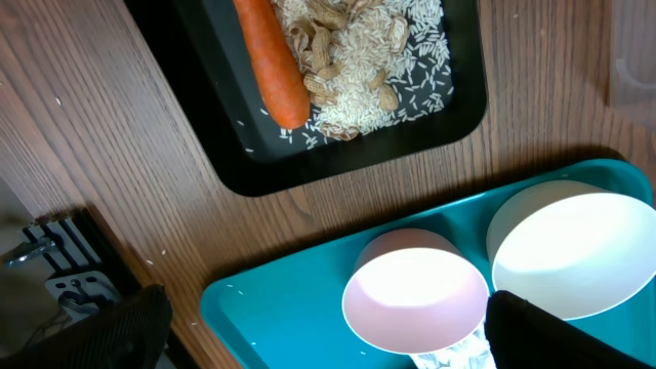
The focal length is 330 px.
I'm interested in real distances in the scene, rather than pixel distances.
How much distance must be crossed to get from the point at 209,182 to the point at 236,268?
0.314 feet

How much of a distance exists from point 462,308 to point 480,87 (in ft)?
0.63

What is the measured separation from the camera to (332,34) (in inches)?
8.29

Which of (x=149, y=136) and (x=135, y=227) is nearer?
(x=149, y=136)

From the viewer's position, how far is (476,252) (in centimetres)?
30.4

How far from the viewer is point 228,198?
29.5 cm

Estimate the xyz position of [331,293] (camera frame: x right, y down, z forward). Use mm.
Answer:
(2, 110, 336)

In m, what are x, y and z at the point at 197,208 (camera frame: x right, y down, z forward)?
(-0.119, 0.021, 0.301)

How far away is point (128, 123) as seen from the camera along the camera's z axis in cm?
26.6

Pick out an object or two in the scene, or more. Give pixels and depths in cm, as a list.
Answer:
- carrot (273, 56): 21.2 cm
- black tray (306, 168): 25.4 cm
- pink bowl (416, 297): 32.4 cm

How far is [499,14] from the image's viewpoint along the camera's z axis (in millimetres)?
216

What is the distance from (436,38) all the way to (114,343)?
232 millimetres

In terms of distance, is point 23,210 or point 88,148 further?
point 23,210

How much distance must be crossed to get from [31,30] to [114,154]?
100 mm

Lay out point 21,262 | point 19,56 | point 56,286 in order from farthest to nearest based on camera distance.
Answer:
point 56,286 > point 21,262 > point 19,56

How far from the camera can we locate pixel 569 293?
280 millimetres

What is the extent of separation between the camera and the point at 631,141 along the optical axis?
0.25 meters

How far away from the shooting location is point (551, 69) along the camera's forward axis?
230 millimetres
